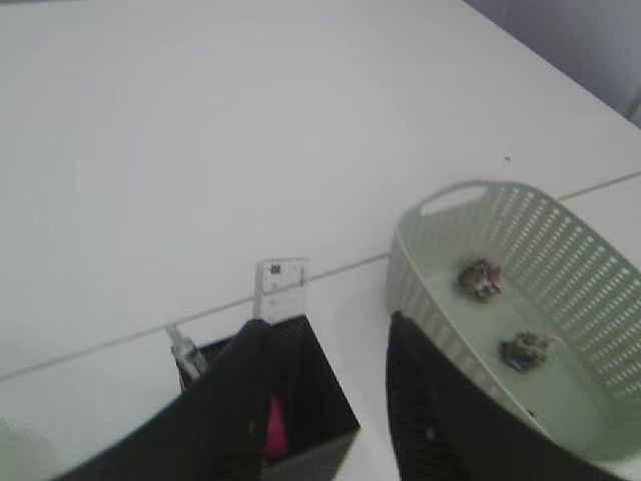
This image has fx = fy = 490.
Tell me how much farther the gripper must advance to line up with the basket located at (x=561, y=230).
about 271 millimetres
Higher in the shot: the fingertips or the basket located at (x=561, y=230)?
the basket located at (x=561, y=230)
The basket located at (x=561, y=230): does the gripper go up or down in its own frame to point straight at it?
down
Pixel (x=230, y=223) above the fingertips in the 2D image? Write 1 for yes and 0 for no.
1
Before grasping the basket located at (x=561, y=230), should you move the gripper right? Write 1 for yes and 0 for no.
1
